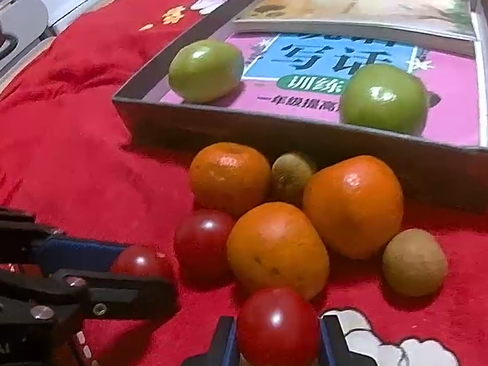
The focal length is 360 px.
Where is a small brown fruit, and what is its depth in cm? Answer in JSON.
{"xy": [414, 259], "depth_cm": 12.7}
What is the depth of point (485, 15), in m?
0.224
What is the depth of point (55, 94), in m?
0.319
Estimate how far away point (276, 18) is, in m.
0.265
